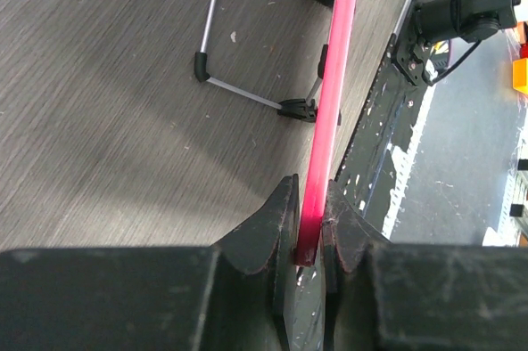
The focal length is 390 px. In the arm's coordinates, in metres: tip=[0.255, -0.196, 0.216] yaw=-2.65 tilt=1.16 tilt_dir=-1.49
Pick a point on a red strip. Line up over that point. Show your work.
Red strip: at (317, 185)
Going straight down, the gripper lands at: (132, 186)
Gap right in the picture: about -0.026 m (measured parallel to the ground, though from here the point appears right of the landing spot)
Gap up in the picture: about -0.001 m
Picture right, in the arm's axes = (cos(yaw), sin(yaw)) = (cos(-2.65), sin(-2.65)) = (-0.882, -0.472)
Picture up, in the arm's axes = (-sin(yaw), cos(yaw)) = (0.472, -0.882)
Move = gap right * picture right + gap up * picture up = -0.026 * (-0.882, -0.472) + (-0.001) * (0.472, -0.882) = (0.022, 0.013) m
Target = tip + move = (0.255, -0.196) + (0.022, 0.013) = (0.277, -0.183) m
Distance to move = sqrt(0.022^2 + 0.013^2) = 0.026 m
Already lined up (within 0.02 m)? 0.026 >= 0.02, so no
